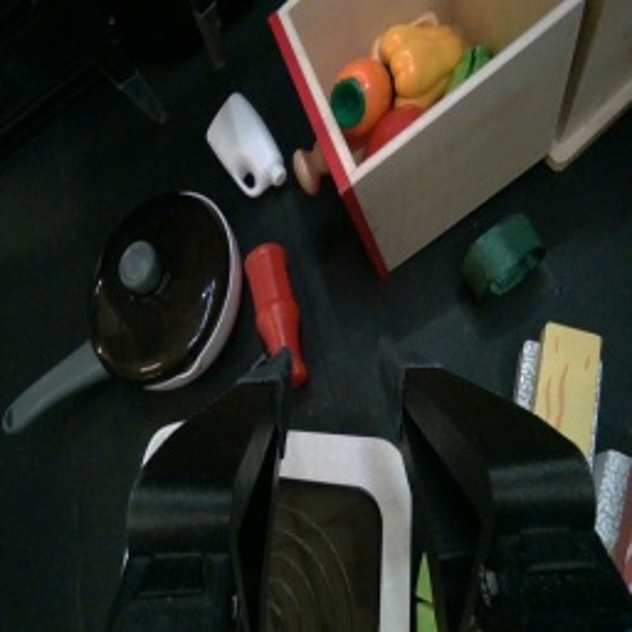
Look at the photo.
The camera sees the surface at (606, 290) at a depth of 228 mm.
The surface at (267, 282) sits 265 mm from the camera.
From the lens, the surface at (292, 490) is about 240 mm away.
